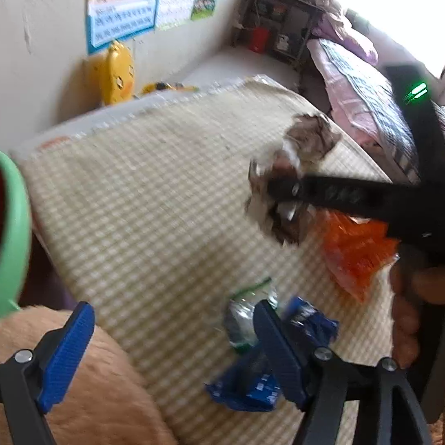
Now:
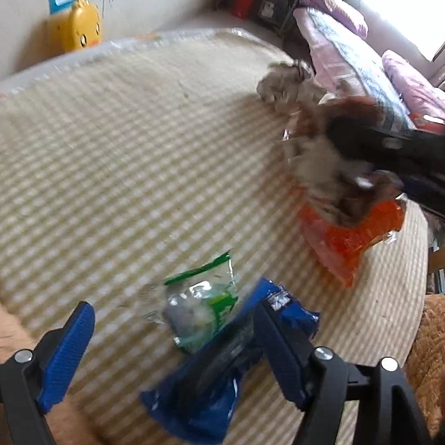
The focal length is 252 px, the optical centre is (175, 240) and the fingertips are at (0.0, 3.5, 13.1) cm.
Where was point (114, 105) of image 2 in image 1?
[171, 156]
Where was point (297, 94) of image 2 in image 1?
[317, 142]
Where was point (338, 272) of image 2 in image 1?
[353, 290]
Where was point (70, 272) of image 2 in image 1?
[148, 292]
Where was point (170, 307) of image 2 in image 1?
[226, 319]
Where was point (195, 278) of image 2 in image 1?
[242, 296]
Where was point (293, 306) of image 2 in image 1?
[318, 316]
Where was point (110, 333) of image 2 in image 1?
[180, 339]
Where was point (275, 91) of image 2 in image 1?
[299, 141]
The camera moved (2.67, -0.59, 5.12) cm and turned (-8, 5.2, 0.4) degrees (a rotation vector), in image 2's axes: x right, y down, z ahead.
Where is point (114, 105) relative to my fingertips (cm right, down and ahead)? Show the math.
In image 1: (171, 156)
Lens distortion: too large to triangulate
Depth by eye ≈ 20.5 cm
Right of the camera ≈ -5.6 cm
Down from the camera ≈ -12.5 cm
From the fingertips = (right, down, depth) - fingertips = (-5.6, -12.5, 20.5) - (0.0, 3.5, 13.1) = (-5.6, -16.0, 7.4) cm
Between the fingers? no
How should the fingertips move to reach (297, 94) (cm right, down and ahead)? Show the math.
In image 1: (317, 142)
Lens distortion: too large to triangulate
Depth by eye ≈ 22.4 cm
Right of the camera ≈ 13.7 cm
Down from the camera ≈ -16.5 cm
From the fingertips = (right, down, depth) - fingertips = (13.7, -16.5, 22.4) - (0.0, 3.5, 13.1) = (13.7, -20.0, 9.3) cm
Between the fingers? no
